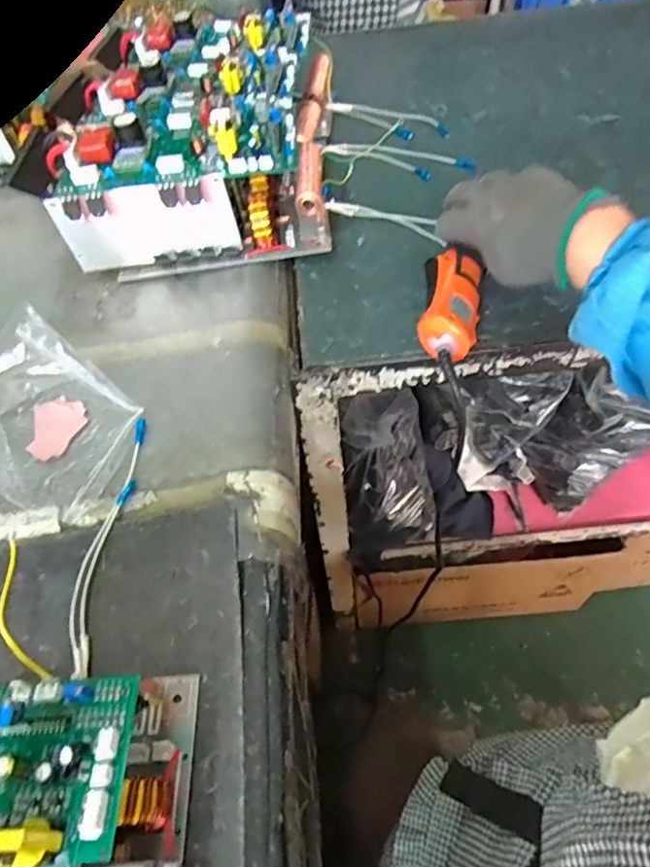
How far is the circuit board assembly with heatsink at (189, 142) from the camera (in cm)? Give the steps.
Endpoints: (9, 182), (323, 182)
True size ≈ 37.0 cm
Size in the image = 323 - 9 = 314 px
Focal length ≈ 550 px
Distance = focal length · true size / size in the image = 550 · 37.0 / 314 = 64.8 cm
